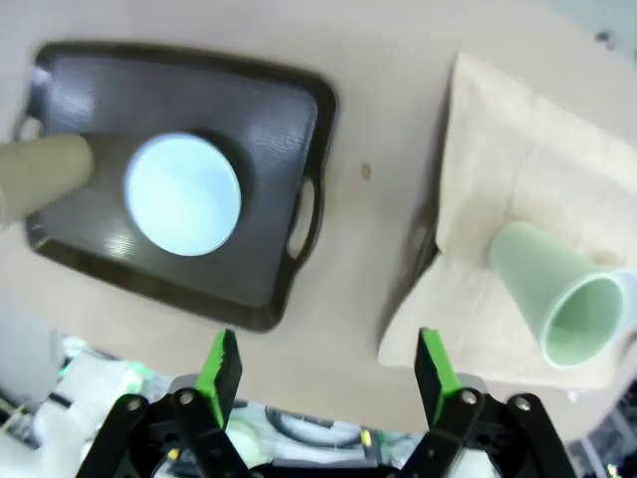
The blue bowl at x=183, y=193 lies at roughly 32 centimetres from the camera.
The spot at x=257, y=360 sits 46 centimetres from the camera.
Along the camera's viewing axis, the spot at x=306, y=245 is 36 centimetres out.
